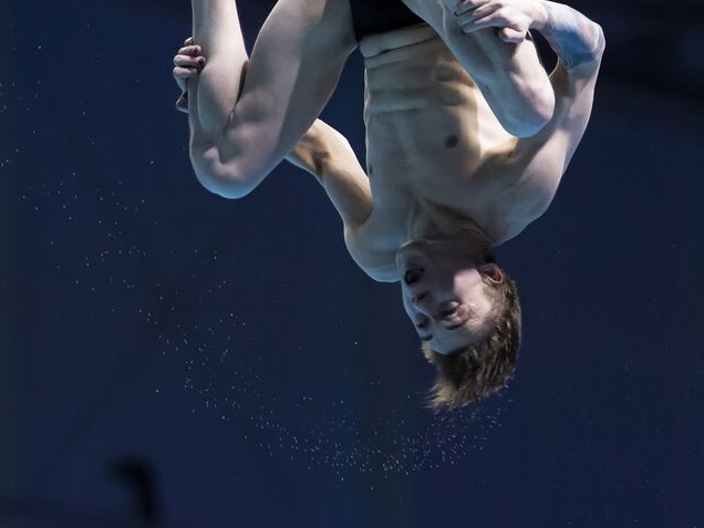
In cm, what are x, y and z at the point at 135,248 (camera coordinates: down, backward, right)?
(-6, -1527, -78)

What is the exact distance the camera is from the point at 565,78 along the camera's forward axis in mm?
8143

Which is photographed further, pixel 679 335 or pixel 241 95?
pixel 679 335

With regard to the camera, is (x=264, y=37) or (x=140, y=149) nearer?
(x=264, y=37)

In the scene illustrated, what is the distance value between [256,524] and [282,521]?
0.15 metres

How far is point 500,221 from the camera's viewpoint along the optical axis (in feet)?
28.2

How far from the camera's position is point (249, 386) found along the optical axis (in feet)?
50.1

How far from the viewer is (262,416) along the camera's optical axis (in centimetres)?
1527

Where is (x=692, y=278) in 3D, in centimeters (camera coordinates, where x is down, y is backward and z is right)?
(6, -1630, 131)

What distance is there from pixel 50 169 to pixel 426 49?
683cm

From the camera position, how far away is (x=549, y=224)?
16.3 m

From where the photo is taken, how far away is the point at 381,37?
8468 mm

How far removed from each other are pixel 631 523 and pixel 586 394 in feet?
2.16

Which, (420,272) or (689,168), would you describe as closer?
(420,272)

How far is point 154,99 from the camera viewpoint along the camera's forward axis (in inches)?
616

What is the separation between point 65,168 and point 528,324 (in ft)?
6.56

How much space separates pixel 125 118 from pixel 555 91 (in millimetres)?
7391

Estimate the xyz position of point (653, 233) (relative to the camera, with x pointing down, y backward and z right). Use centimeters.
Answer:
(-12, -1638, 117)

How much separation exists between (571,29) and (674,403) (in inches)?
326

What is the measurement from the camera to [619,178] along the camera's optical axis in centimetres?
1644

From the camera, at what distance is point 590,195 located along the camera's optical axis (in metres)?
16.4
